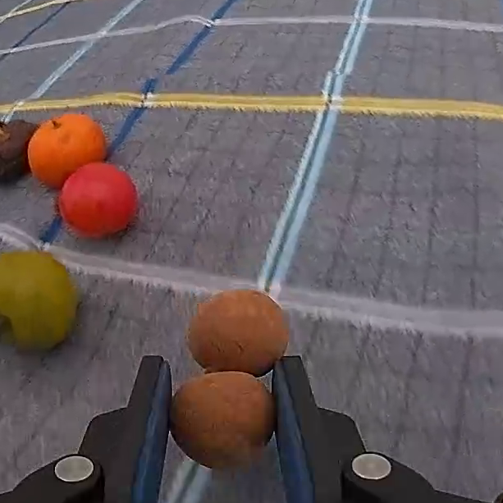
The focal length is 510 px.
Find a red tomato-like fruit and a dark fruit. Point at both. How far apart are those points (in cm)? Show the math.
Red tomato-like fruit: pixel (98, 198), depth ~ 19.2 cm
Dark fruit: pixel (2, 157), depth ~ 24.3 cm
Difference across the image ~ 7.1 cm
Depth difference = 24.3 - 19.2 = 5.1 cm
Straight-line distance = sqrt(difference across the image**2 + depth difference**2) = sqrt(7.1**2 + 5.1**2) = 8.7 cm
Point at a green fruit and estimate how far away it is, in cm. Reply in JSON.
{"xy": [25, 294], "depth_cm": 15.5}
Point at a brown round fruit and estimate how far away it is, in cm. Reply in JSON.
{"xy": [221, 417], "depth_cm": 10.6}
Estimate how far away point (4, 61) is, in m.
0.402
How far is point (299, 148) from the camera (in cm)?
21.6
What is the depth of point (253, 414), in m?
0.107
